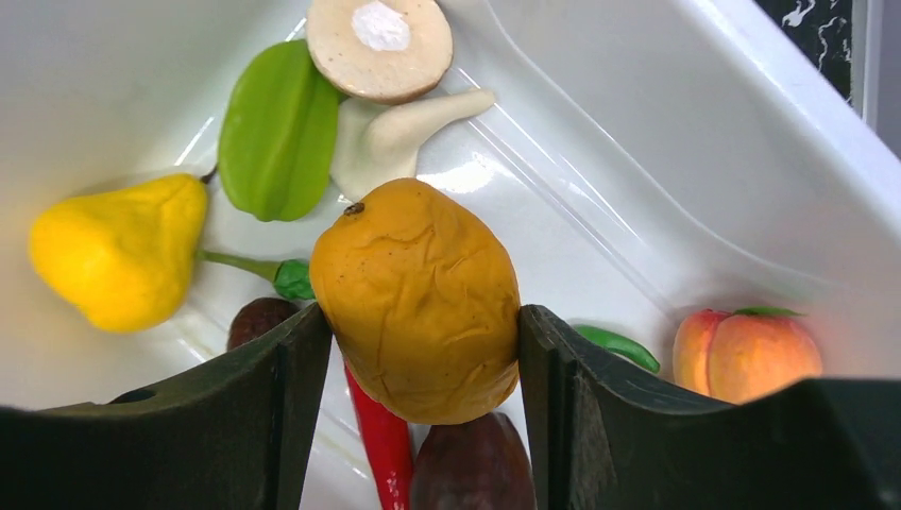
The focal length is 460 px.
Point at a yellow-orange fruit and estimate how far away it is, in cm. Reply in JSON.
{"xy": [411, 266], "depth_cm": 12.3}
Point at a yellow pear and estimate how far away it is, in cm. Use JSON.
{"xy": [114, 239], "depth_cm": 21.6}
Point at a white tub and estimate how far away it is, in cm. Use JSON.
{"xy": [677, 177], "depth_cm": 23.6}
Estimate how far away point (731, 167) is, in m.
0.19
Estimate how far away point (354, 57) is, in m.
0.23
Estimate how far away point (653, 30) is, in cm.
16.2
